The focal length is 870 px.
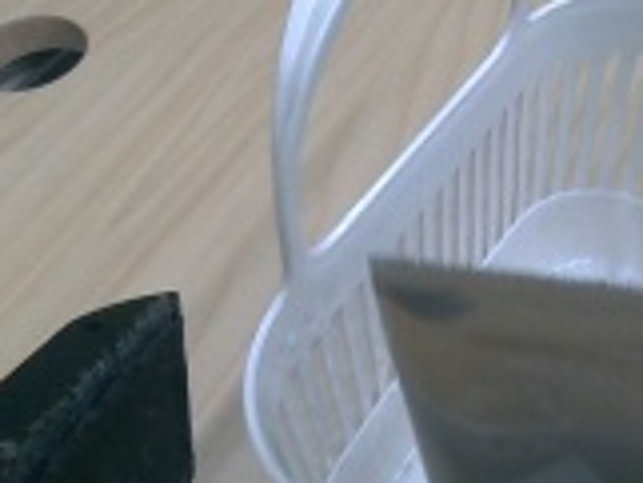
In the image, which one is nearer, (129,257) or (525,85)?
(525,85)

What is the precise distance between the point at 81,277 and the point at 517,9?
0.583ft

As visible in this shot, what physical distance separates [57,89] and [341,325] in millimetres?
226

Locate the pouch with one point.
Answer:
(605, 421)

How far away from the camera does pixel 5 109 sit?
36.5 cm

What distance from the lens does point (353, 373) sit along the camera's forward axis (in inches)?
7.95

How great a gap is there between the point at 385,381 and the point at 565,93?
9.1 cm

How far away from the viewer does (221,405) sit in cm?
26.9

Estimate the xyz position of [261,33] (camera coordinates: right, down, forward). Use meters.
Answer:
(-0.024, -0.088, 0.380)

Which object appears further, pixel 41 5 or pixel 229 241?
pixel 41 5

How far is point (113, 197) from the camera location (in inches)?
12.93

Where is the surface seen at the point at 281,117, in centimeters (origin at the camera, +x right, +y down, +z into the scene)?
(-0.6, -2.0, 14.3)

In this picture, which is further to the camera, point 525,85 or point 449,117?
point 525,85

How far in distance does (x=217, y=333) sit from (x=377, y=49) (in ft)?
0.48

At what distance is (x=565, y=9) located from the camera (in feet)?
0.69

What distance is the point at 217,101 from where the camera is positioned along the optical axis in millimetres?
356

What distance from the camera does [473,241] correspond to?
0.24m

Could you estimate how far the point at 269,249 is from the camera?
0.30 metres
